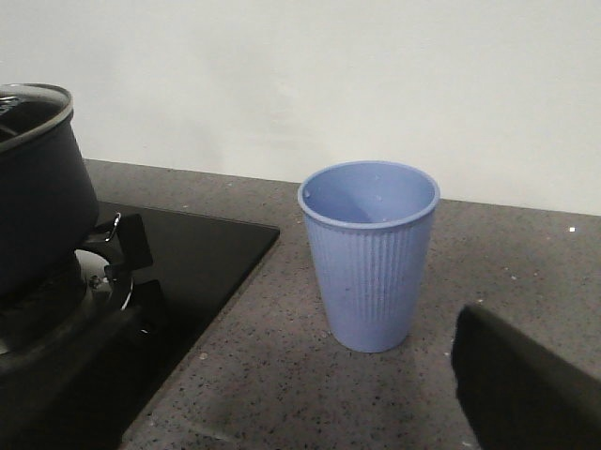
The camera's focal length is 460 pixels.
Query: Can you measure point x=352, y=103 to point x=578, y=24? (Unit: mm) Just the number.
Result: 195
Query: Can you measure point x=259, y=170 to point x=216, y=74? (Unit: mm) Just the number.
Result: 116
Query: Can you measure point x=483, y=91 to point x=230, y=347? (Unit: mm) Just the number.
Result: 302
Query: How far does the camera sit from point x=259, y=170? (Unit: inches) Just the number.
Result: 21.3
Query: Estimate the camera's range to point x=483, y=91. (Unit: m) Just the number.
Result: 0.406
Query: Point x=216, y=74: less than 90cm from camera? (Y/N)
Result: Y
